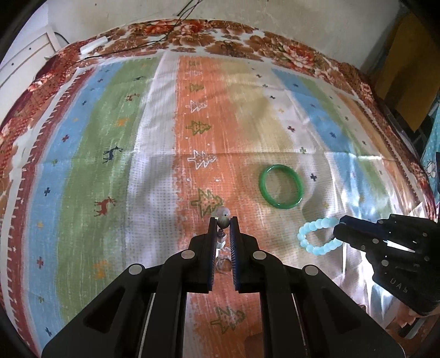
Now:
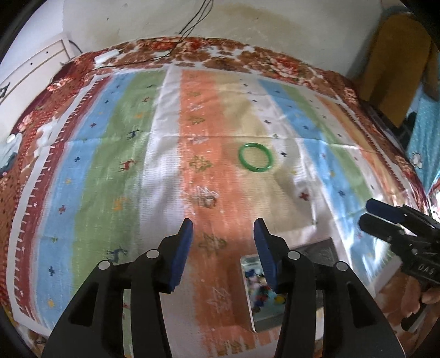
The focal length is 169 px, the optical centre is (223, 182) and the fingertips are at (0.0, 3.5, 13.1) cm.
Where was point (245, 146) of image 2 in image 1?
[267, 169]
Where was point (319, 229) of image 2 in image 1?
[347, 276]
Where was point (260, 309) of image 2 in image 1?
out of view
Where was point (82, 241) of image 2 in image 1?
[70, 310]
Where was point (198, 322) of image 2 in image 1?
out of view
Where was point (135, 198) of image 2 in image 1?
[119, 263]
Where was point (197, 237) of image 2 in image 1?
[208, 314]
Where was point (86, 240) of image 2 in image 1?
[73, 309]
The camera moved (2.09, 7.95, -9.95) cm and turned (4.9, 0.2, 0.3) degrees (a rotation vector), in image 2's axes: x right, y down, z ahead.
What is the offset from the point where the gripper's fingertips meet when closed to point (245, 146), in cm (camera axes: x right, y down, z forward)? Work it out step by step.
In image 1: (267, 169)
Lens distortion: small
Without the rotation = (267, 169) rotated by (-4.9, -0.2, -0.3) degrees = (266, 183)
Shift in y = 183 - 146 = 37 px
Pixels from centre = 183 - 182 = 1 px
Depth = (focal length · move down - pixels from centre · move ahead) / shift = (169 · 7.95 - 1 · (-9.95)) / 37 = (1343.55 - (-9.95)) / 37 = 1353.5 / 37 = 36.6 cm
Right of the camera ≈ 5.0 cm
Down from the camera ≈ -7.9 cm
From the fingertips = (right, down, depth) - fingertips = (5.0, -7.9, 36.6) - (0.0, 3.5, 13.1) = (5.0, -11.4, 23.5) cm
Would the fingertips close on that exact spot? no
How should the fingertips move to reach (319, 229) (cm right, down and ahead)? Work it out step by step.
In image 1: (347, 276)
Lens distortion: too large to triangulate
Depth by eye ≈ 27.2 cm
Right of the camera ≈ 18.1 cm
Down from the camera ≈ 8.8 cm
From the fingertips = (right, down, depth) - fingertips = (18.1, 8.8, 27.2) - (0.0, 3.5, 13.1) = (18.1, 5.3, 14.1) cm
Would the fingertips close on that exact spot? no
